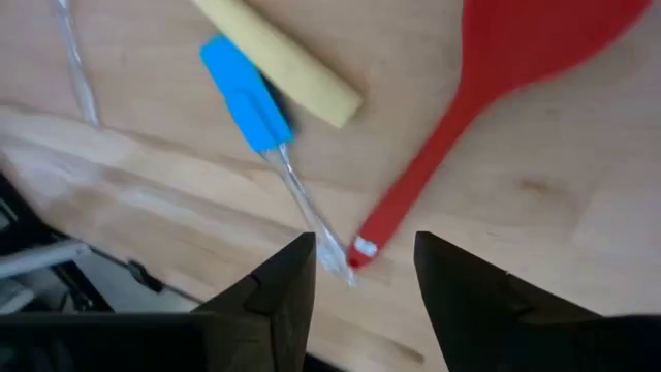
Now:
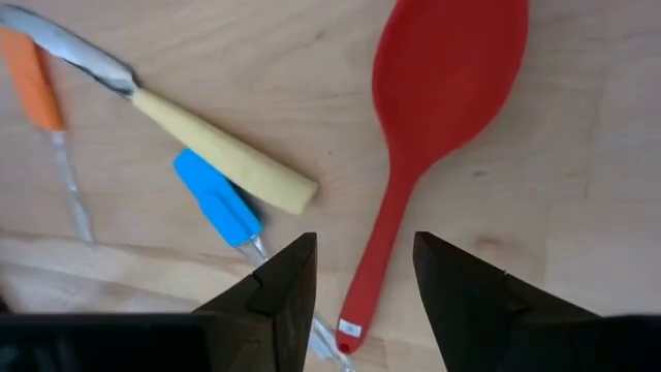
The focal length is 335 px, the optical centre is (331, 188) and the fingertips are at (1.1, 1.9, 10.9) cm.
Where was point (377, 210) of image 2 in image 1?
[425, 137]
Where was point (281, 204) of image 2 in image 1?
[322, 114]
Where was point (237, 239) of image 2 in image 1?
[262, 144]
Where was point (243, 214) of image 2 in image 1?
[273, 119]
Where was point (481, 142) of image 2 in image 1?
[568, 77]
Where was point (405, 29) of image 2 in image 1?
out of view
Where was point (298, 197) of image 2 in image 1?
[342, 110]
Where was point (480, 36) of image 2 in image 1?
out of view
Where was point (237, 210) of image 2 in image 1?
[267, 113]
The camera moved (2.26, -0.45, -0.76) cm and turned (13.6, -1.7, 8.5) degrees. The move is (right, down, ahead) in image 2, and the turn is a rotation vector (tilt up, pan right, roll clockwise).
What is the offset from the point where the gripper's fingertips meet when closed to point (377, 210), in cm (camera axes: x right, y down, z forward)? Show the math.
Match in image 1: (425, 137)
Lens distortion: small
Without the rotation = (425, 137) rotated by (-13.6, 1.7, -8.5) degrees = (432, 203)
Parallax in x = 432 − 377 = 55 px
Pixels from centre = 432 − 331 = 101 px
Depth = (focal length × move right − pixels from centre × move ahead) / parallax = (335 × 2.26 − 101 × (-0.76)) / 55 = (757.1 − (-76.76)) / 55 = 833.86 / 55 = 15.2 cm
Right of the camera = (x − centre x) × depth / focal length = (377 − 331) × 15.2 / 335 = 2.1 cm
Down from the camera = (y − centre y) × depth / focal length = (210 − 188) × 15.2 / 335 = 1.0 cm
Offset = (right, down, depth) − fingertips = (2.1, 1.0, 15.2) − (1.1, 1.9, 10.9) = (1.0, -0.9, 4.3) cm
Between the fingers? no
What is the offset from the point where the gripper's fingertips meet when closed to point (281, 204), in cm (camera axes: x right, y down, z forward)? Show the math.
Match in image 1: (322, 114)
Lens distortion: small
Without the rotation = (322, 114) rotated by (-13.6, 1.7, -8.5) degrees = (327, 196)
Parallax in x = 327 − 281 = 46 px
Pixels from centre = 327 − 331 = -4 px
Depth = (focal length × move right − pixels from centre × move ahead) / parallax = (335 × 2.26 − (-4) × (-0.76)) / 46 = (757.1 − 3.04) / 46 = 754.06 / 46 = 16.4 cm
Right of the camera = (x − centre x) × depth / focal length = (281 − 331) × 16.4 / 335 = -2.4 cm
Down from the camera = (y − centre y) × depth / focal length = (204 − 188) × 16.4 / 335 = 0.8 cm
Offset = (right, down, depth) − fingertips = (-2.4, 0.8, 16.4) − (1.1, 1.9, 10.9) = (-3.5, -1.1, 5.5) cm
Between the fingers? no
